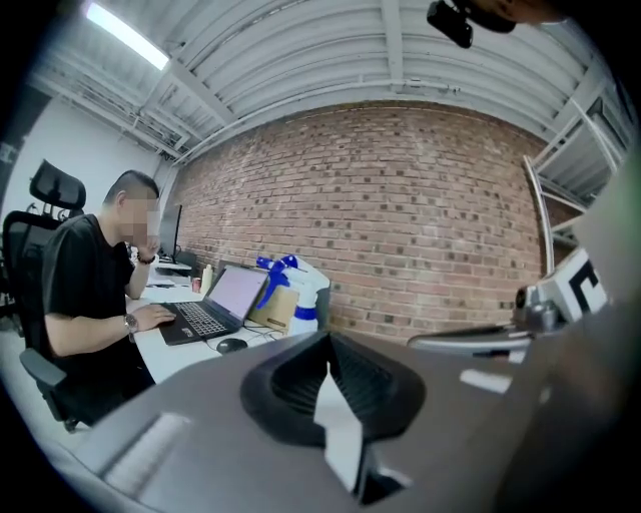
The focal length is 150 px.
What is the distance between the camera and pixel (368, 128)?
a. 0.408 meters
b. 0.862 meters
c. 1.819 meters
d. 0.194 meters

b

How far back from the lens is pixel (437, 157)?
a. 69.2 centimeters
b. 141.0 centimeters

a

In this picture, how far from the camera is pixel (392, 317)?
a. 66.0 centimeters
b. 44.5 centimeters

a

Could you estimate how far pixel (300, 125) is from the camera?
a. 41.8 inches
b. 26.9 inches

a

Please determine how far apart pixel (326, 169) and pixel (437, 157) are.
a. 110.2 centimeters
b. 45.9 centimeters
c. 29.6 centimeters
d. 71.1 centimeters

d

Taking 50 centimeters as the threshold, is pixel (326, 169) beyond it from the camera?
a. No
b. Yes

b

